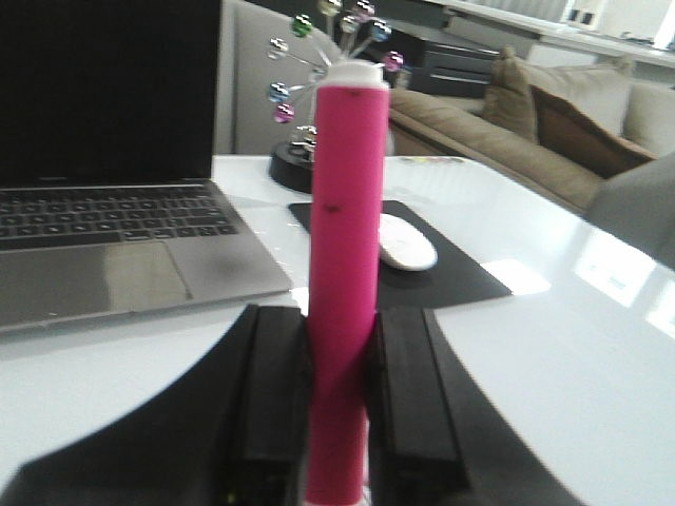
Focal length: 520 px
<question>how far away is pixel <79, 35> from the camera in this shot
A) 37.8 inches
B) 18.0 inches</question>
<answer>B)</answer>
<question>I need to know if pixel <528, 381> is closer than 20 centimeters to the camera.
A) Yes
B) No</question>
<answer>B)</answer>
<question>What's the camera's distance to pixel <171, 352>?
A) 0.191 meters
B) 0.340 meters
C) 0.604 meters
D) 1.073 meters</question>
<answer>B)</answer>
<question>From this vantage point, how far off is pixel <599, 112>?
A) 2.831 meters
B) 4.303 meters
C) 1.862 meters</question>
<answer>C)</answer>
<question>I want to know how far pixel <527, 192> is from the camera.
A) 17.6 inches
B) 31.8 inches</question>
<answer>B)</answer>
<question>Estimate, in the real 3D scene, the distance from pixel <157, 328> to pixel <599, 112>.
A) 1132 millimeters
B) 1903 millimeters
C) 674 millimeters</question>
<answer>B)</answer>
